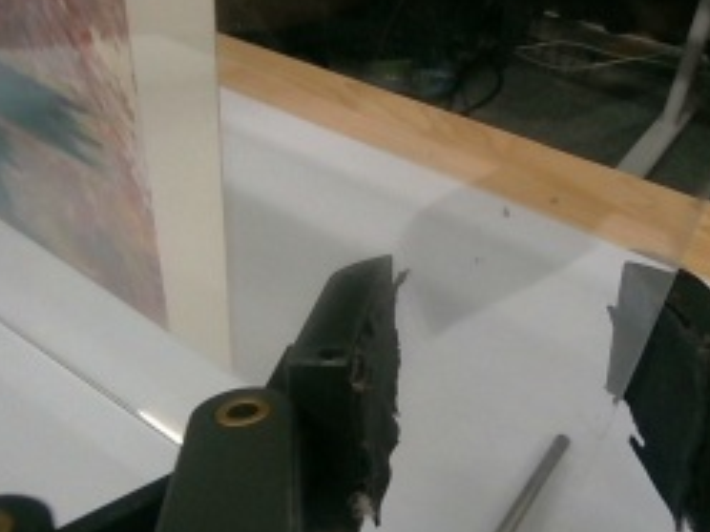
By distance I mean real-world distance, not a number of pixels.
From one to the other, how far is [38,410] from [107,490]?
0.04 m

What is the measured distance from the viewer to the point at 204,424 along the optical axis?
7.2 centimetres

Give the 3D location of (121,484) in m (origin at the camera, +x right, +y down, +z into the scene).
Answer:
(-0.070, 0.067, 0.199)

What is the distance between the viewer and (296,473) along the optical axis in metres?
0.07

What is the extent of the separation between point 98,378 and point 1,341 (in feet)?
0.14

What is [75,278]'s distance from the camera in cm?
26.8

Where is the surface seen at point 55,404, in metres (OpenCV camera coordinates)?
(-0.099, 0.047, 0.223)

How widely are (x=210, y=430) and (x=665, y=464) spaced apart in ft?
0.20

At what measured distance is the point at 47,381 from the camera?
23.0cm

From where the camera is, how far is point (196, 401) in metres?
0.22

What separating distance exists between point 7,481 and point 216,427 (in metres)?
0.17

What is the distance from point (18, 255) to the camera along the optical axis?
0.28m

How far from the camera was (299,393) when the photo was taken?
77mm

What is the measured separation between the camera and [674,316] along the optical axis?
0.08 meters

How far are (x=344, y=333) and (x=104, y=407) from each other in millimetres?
166

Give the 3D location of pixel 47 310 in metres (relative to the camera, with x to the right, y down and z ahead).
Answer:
(-0.116, 0.017, 0.255)

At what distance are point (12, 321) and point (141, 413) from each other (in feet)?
0.23

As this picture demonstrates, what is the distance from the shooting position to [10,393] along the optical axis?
0.745 feet
